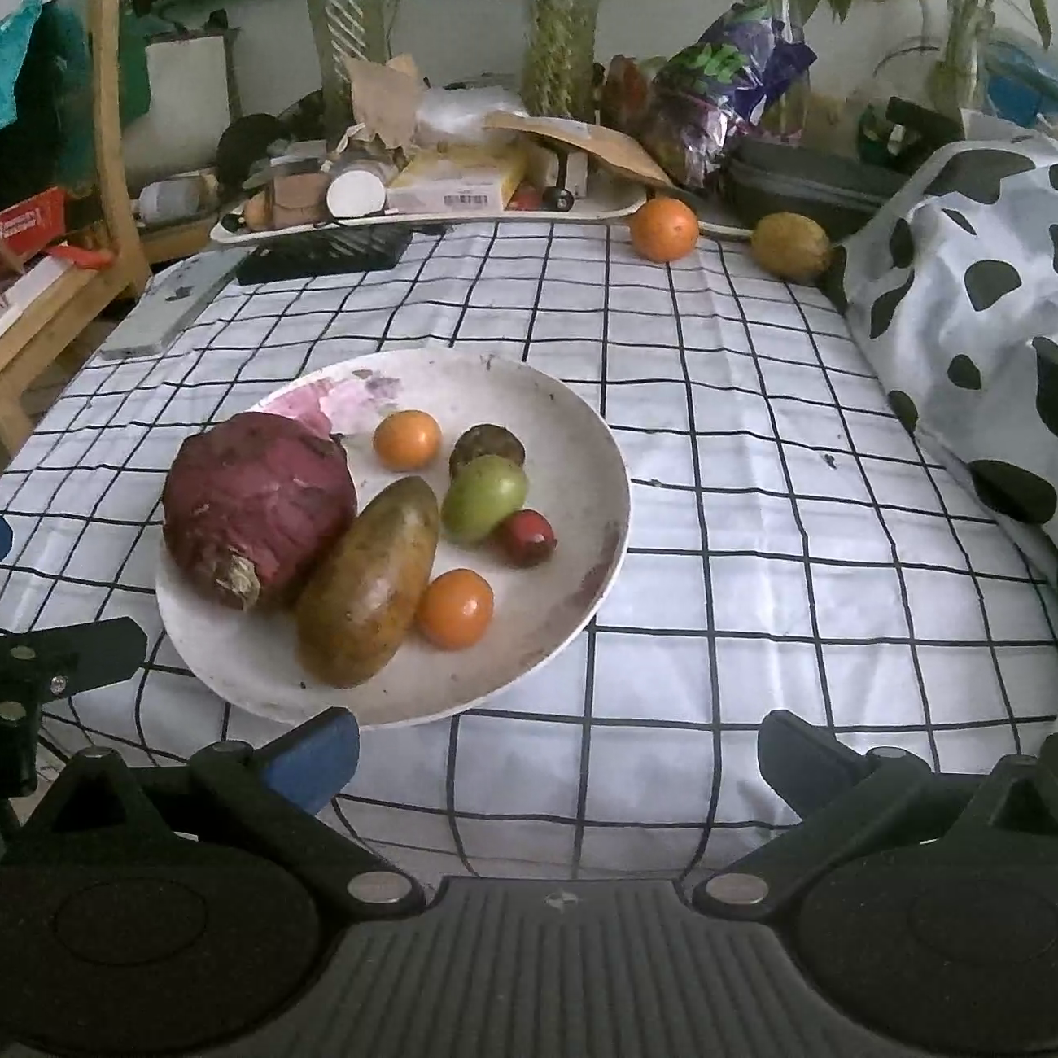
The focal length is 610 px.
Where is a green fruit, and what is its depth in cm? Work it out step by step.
Pixel: (488, 490)
Endpoints: (460, 472), (501, 522)
Apparent span = √((501 - 460)² + (522 - 472)²) = 65 px
True span ≈ 2.6 cm
Depth = focal length × true span / apparent span = 610 × 2.6 / 65 = 24.4 cm
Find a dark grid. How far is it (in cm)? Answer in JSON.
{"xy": [810, 567], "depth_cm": 25.3}
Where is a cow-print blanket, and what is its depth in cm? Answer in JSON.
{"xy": [1031, 299], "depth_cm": 29.1}
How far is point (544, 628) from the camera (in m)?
0.219
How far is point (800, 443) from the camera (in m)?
0.304
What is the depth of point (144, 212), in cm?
70.8
